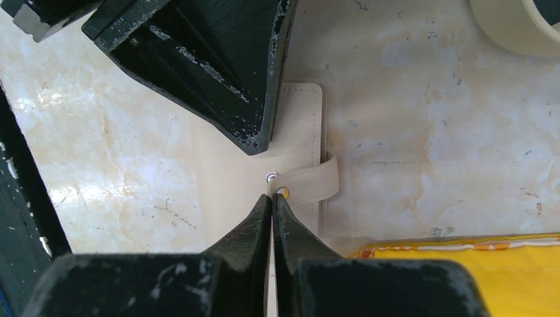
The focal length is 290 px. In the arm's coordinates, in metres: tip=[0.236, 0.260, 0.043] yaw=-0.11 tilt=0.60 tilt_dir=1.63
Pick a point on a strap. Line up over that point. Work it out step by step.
Strap: at (310, 184)
Where the gripper would land: (279, 179)
Error right in the image ~ 0.019 m
Error up in the image ~ 0.006 m
Image right, in the arm's axes = (cos(yaw), sin(yaw)) = (cos(-0.11), sin(-0.11)) = (0.994, -0.110)
Image up, in the arm's axes = (-sin(yaw), cos(yaw)) = (0.110, 0.994)
Move = error right * image right + error up * image up = 0.019 * (0.994, -0.110) + 0.006 * (0.110, 0.994) = (0.020, 0.004) m
New position = tip + move = (0.236, 0.260) + (0.020, 0.004) = (0.256, 0.264) m
Length of the move = sqrt(0.020**2 + 0.004**2) = 0.02040 m
Already lined up (within 0.02 m)? 0.02040 >= 0.02, so no
